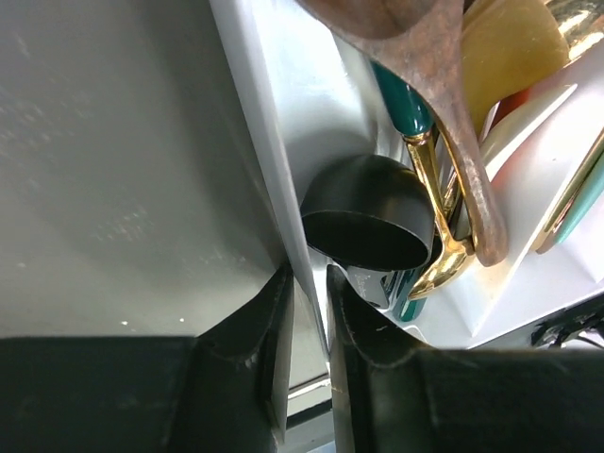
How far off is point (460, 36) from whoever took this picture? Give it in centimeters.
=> 6.2
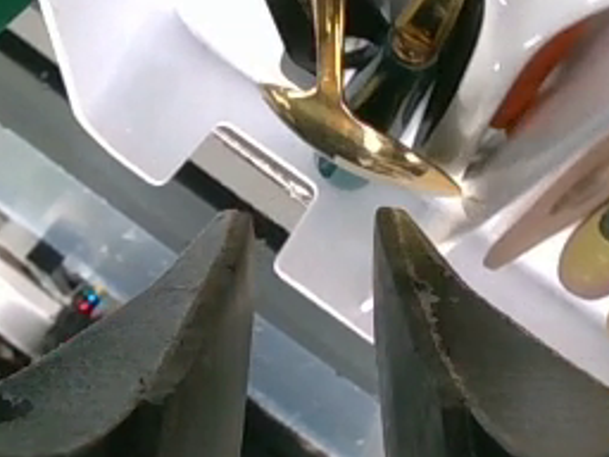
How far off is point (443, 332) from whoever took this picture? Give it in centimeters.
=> 9.6
